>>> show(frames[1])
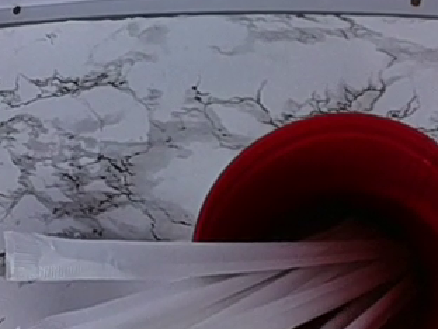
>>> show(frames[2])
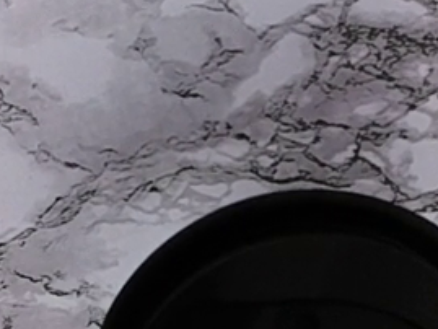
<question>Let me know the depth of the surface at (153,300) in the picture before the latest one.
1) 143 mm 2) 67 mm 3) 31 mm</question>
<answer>1) 143 mm</answer>
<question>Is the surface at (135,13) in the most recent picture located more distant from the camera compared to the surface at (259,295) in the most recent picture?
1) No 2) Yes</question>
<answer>2) Yes</answer>
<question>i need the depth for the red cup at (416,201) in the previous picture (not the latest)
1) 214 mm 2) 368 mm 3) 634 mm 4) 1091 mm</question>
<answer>1) 214 mm</answer>
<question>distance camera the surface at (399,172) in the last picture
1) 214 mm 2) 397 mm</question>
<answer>1) 214 mm</answer>
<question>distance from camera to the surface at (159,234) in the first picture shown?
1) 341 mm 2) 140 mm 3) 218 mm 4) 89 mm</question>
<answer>1) 341 mm</answer>
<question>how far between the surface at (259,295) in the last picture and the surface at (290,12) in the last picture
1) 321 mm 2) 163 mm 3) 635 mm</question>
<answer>2) 163 mm</answer>
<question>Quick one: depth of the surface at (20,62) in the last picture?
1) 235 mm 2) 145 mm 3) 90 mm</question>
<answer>1) 235 mm</answer>
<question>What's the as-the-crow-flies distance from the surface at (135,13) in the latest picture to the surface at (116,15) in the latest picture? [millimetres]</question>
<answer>9 mm.</answer>
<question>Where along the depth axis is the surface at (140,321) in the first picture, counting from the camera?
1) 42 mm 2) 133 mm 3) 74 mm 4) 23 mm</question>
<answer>2) 133 mm</answer>
